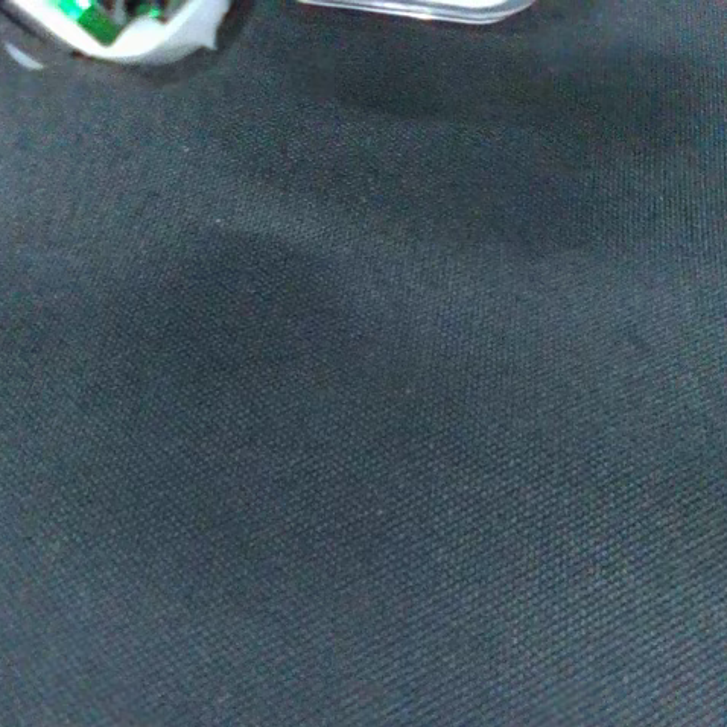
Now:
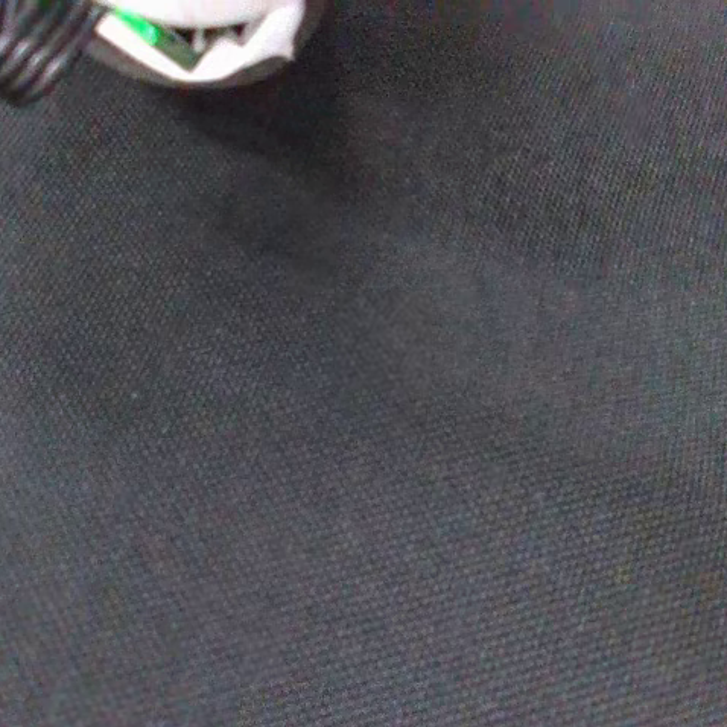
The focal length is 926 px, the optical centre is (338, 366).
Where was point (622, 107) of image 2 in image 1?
[695, 158]
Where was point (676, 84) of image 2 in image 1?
out of view
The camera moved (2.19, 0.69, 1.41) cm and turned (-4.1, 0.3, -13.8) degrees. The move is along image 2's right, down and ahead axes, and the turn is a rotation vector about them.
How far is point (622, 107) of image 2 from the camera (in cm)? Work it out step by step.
In image 1: (695, 158)
Lens distortion: small
With the camera's turn undone = (695, 158) rotated by (4.1, -0.3, 13.8) degrees = (743, 181)
Shift in x = 743 − 622 = 121 px
Pixels from centre = 743 − 338 = 405 px
Depth = (focal length × move right − pixels from centre × move ahead) / shift = (926 × 2.19 − 405 × 1.41) / 121 = (2027.94 − 571.05) / 121 = 1456.89 / 121 = 12.0 cm
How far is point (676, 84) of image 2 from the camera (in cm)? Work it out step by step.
In image 1: out of view, so can't triangulate
Estimated depth ≈ 12.6 cm
